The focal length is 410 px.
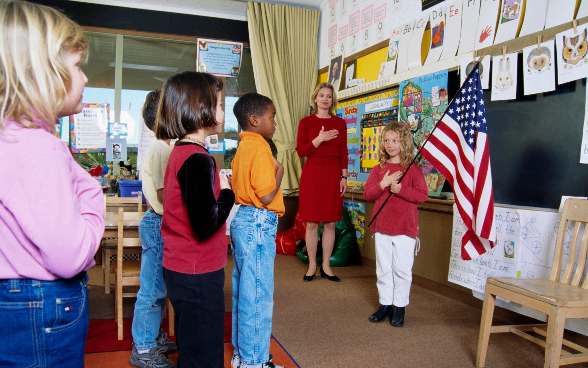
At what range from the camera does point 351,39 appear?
443 cm

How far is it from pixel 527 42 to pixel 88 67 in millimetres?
4538

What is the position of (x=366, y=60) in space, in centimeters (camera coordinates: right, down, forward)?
(73, -125, 415)

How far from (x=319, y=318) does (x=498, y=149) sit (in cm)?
159

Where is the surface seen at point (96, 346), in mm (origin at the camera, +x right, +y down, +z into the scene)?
(-1044, 857, 2164)

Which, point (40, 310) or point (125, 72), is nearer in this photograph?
point (40, 310)

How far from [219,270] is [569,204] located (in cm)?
171

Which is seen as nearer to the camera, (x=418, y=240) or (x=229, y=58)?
(x=418, y=240)

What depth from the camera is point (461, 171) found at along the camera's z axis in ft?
7.15

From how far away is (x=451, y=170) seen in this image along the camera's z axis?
2.22 metres

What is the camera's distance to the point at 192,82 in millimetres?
1342

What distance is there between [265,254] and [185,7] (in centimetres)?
428

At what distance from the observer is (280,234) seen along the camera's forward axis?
475cm

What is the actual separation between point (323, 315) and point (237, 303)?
3.35ft

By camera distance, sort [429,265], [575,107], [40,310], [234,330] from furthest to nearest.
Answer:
1. [429,265]
2. [575,107]
3. [234,330]
4. [40,310]

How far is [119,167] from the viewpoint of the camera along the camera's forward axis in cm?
463

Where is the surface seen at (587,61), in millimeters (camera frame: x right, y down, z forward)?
(1510, -633, 2109)

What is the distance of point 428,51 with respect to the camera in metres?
3.24

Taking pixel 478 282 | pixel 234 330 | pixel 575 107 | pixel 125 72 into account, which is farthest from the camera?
pixel 125 72

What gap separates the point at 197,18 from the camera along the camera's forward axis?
16.6 ft

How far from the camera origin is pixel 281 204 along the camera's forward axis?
69.7 inches

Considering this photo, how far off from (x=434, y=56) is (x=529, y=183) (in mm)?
1265

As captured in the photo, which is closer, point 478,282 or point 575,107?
point 575,107
